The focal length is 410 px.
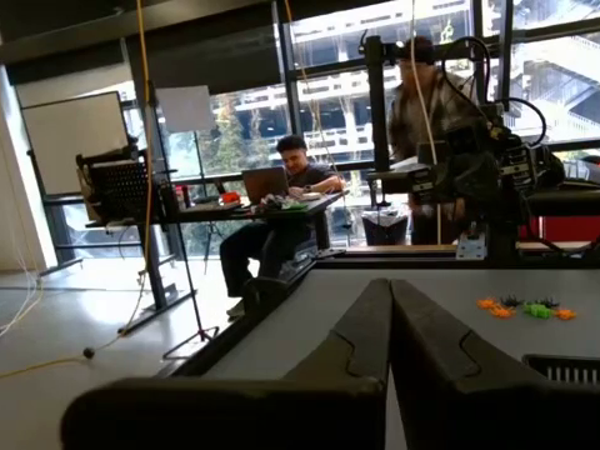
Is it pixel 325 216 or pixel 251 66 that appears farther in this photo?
pixel 251 66

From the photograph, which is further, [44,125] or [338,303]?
[44,125]

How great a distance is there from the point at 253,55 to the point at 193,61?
53.9 centimetres

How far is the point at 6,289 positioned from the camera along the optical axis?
4295 mm

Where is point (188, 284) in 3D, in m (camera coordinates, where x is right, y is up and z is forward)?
(-0.894, -0.482, 3.372)

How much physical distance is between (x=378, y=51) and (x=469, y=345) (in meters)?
1.10

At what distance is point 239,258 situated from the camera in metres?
2.73

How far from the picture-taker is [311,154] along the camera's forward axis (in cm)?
332.2

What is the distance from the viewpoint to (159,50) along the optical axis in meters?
3.53

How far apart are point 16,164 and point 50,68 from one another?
1077 millimetres

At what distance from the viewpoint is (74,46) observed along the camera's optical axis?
377.0 centimetres

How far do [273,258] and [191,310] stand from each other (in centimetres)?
95.1

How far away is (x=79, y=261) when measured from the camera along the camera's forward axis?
14.101ft

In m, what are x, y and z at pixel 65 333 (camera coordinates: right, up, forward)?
(-1.646, -0.766, 3.009)

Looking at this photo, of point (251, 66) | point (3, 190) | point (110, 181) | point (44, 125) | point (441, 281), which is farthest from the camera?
point (3, 190)

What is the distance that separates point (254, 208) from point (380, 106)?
1.28 meters

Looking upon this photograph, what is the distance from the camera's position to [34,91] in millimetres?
4073

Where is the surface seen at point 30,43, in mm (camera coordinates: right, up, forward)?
(-2429, 1650, 3921)

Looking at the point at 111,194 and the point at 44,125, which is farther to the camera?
the point at 44,125

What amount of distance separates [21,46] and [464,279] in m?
4.66

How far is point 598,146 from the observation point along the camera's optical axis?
103.83 inches

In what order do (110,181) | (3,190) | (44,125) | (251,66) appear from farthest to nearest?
(3,190) > (251,66) > (44,125) > (110,181)

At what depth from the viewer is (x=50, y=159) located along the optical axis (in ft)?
9.72
